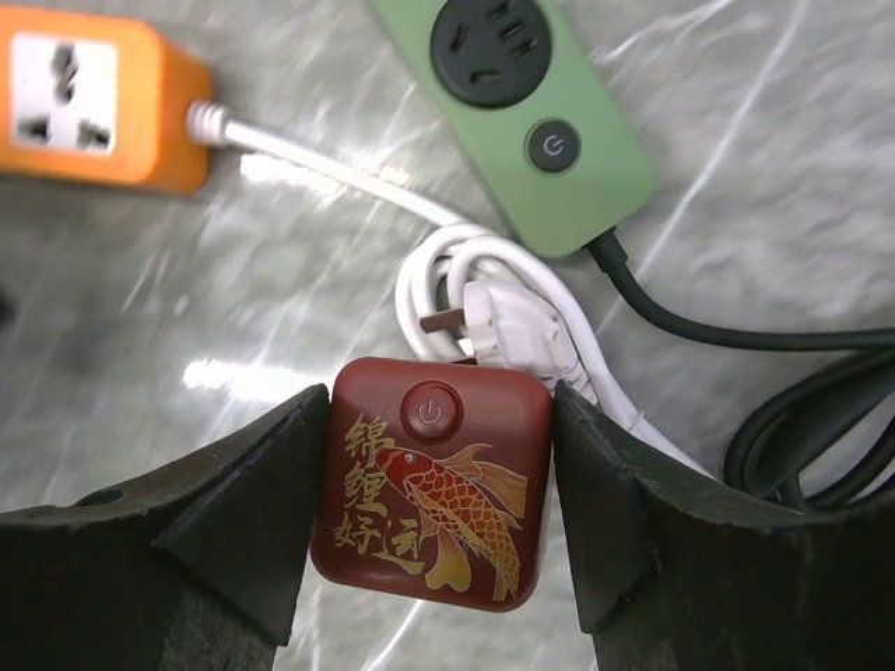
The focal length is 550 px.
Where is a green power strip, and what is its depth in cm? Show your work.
Pixel: (561, 160)
Edges: (458, 135), (586, 55)
Span in the image = sqrt((586 - 458)**2 + (135 - 55)**2) = 151 px
Actual span ~ 4.8 cm
Distance from the camera = focal length * actual span / span in the image = 550 * 4.8 / 151 = 17.5 cm
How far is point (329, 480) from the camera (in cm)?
13.2
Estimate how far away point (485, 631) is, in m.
0.22
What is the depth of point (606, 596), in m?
0.09
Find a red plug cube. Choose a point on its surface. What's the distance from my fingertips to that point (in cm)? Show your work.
Where the fingertips would meet: at (438, 400), depth ~ 14.9 cm
Red plug cube: at (437, 460), depth ~ 12.8 cm
Forward = object depth - fingertip depth = 12.8 - 14.9 = -2.1 cm
Right of the fingertips ~ 0.0 cm
Down from the fingertips ~ 1.1 cm
Distance = sqrt(forward**2 + right**2 + down**2) = sqrt((-2.1)**2 + 0.0**2 + 1.1**2) = 2.4 cm
